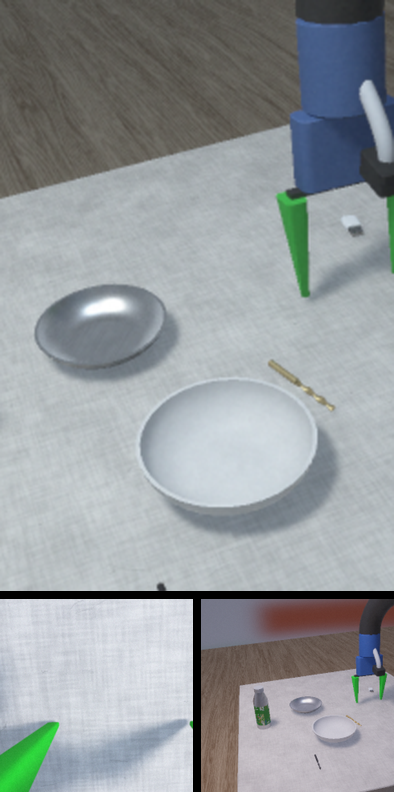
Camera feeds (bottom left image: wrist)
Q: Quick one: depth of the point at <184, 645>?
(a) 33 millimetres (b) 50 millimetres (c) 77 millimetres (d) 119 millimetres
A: d
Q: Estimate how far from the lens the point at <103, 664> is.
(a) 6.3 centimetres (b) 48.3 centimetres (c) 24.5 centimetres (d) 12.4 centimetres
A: d
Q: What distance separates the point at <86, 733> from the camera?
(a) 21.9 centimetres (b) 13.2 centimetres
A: b
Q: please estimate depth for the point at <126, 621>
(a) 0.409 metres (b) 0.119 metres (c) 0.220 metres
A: b
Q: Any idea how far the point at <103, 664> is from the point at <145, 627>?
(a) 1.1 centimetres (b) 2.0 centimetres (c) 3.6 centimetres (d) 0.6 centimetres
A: c
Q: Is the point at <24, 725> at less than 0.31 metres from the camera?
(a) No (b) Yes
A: b
